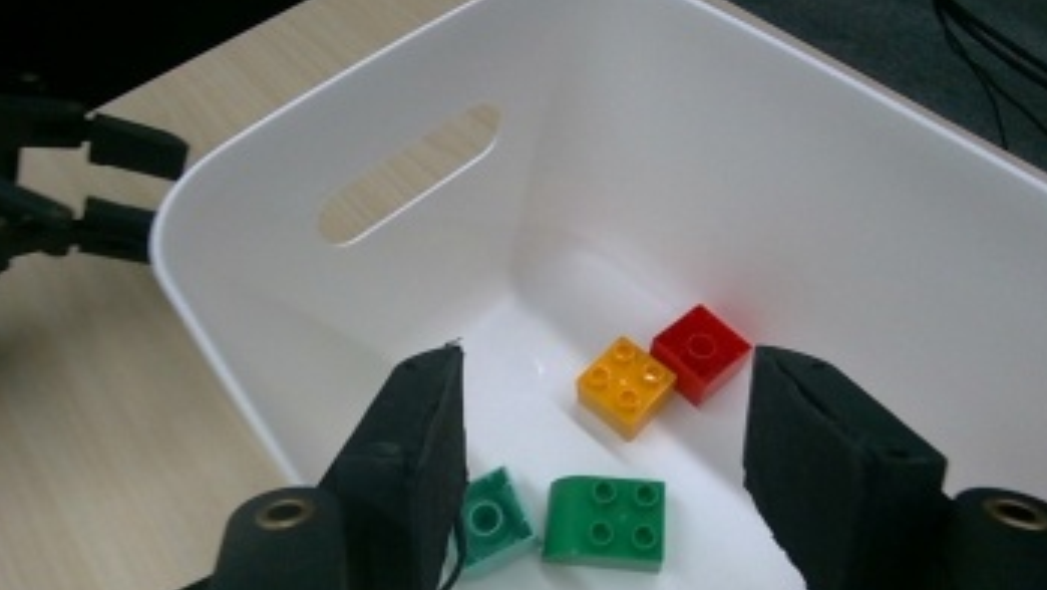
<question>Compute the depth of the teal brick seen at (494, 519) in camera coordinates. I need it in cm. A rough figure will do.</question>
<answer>26 centimetres</answer>
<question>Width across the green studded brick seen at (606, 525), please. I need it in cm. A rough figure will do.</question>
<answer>5 centimetres</answer>
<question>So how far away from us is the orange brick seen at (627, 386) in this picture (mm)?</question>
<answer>281 millimetres</answer>
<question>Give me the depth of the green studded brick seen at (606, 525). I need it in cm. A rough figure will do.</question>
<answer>25 centimetres</answer>
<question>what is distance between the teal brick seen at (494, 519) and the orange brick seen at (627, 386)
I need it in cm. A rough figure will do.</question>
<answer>8 centimetres</answer>
